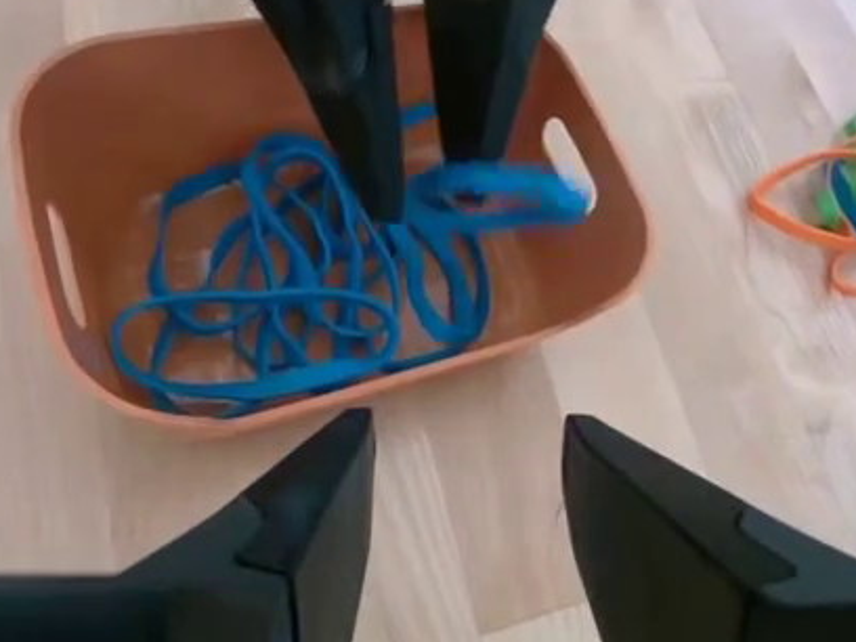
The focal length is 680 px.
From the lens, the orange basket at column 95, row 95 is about eighteen centimetres away.
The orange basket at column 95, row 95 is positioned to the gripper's left.
